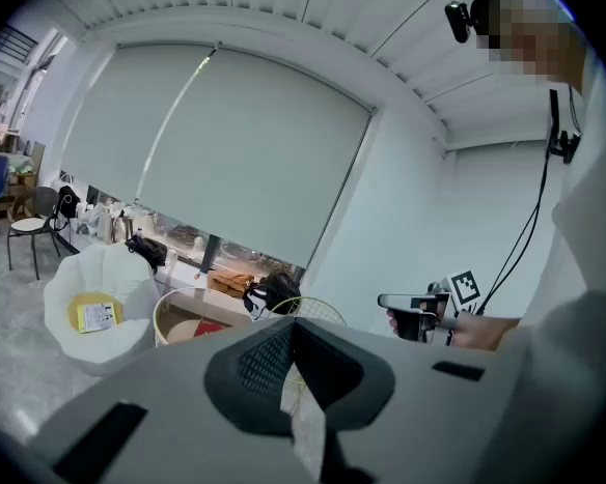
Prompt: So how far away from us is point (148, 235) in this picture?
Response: 1.28 m.

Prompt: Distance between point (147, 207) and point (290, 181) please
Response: 1.30 m.

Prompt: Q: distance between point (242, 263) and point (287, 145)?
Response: 1.27 m.

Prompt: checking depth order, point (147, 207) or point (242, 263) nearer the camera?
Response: Point (147, 207).

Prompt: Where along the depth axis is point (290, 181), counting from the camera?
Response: 1.27 m.

